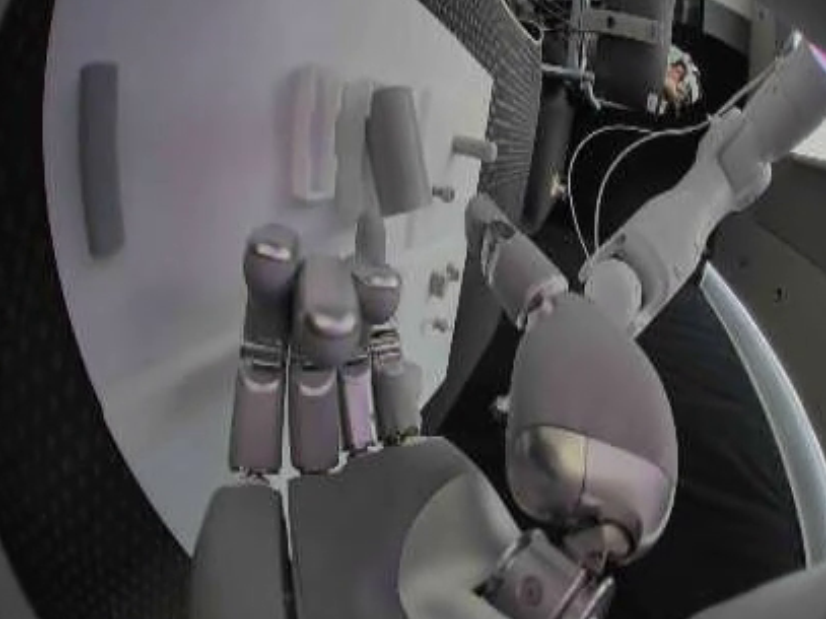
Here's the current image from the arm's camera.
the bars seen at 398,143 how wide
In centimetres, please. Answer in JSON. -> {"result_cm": 3.2}
